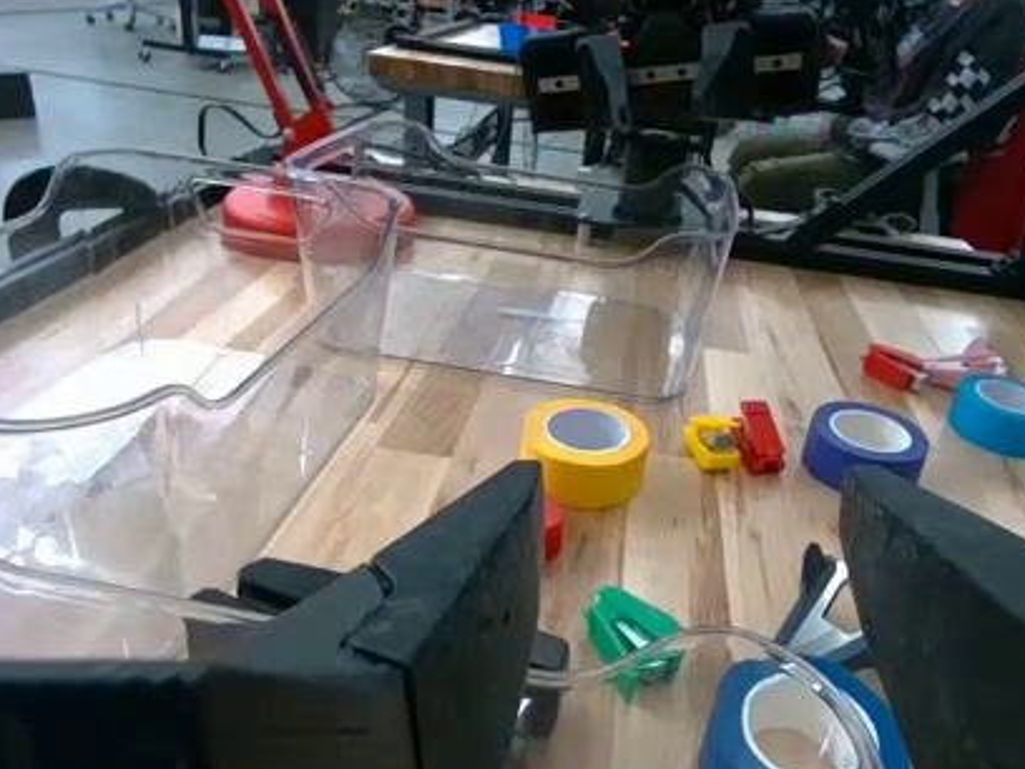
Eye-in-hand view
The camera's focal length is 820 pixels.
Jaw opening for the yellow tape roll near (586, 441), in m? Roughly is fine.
Somewhere near 0.05 m.
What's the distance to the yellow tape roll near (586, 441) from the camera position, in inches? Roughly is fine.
Roughly 15 in.
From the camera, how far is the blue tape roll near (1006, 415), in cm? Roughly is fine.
The blue tape roll near (1006, 415) sits about 45 cm away.
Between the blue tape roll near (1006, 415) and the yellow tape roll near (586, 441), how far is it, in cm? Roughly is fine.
24 cm or so.
